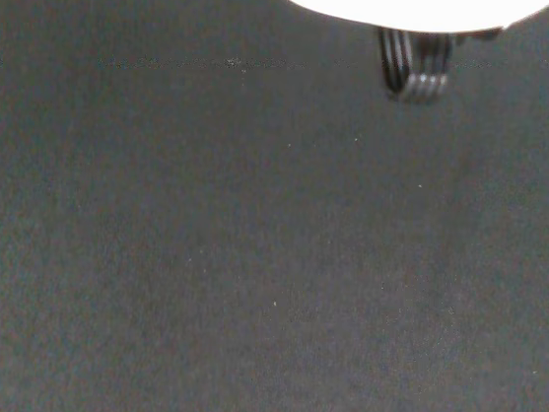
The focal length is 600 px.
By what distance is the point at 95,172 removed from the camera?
27.7 centimetres

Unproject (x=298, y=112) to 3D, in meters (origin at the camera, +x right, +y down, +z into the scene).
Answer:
(0.011, -0.043, 0.275)

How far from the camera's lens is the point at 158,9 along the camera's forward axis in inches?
10.75

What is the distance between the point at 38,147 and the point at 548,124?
0.23 m

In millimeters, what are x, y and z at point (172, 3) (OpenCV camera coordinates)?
(-46, -92, 273)

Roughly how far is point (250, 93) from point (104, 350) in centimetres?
13.6

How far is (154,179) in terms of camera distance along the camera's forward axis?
0.28m

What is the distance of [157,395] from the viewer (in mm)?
282

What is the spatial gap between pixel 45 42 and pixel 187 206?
3.81 inches

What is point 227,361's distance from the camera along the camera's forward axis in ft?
0.92

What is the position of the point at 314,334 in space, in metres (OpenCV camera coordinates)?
(0.019, 0.060, 0.280)

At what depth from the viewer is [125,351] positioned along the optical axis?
281 millimetres

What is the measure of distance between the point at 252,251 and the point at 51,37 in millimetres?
132

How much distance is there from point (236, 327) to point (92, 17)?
0.510 feet

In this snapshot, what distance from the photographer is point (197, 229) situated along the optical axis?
27.8cm

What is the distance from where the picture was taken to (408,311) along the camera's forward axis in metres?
0.28

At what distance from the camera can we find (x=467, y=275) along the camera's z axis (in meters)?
0.28

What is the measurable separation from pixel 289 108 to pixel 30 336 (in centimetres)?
15.8
